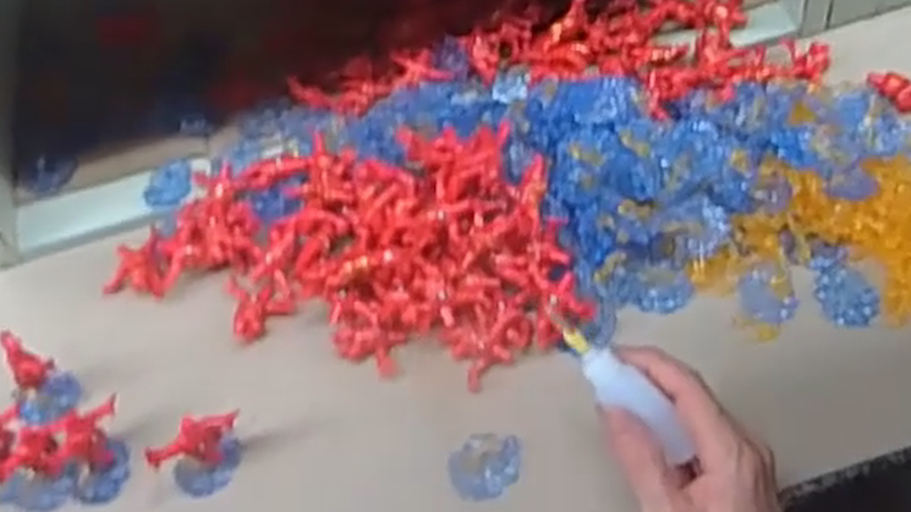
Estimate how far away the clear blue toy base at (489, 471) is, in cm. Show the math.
Edges: (446, 467), (521, 467)
Physical size ≈ 3.9 cm
Size in the image = 521 - 446 = 75 px
Focal length ≈ 980 px
Depth = focal length * physical size / size in the image = 980 * 3.9 / 75 = 51.0 cm
